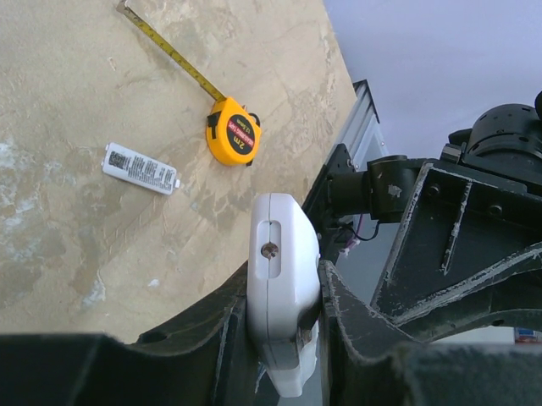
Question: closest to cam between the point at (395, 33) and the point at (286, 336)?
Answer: The point at (286, 336).

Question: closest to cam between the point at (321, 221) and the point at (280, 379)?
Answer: The point at (280, 379).

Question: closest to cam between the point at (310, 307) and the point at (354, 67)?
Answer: The point at (310, 307).

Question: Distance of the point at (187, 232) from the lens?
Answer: Around 0.326 m.

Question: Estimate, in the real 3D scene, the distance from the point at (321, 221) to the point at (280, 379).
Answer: Around 0.407 m.

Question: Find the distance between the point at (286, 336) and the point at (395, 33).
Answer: Around 0.662 m.

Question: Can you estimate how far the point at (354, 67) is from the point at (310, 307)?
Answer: Around 0.682 m.

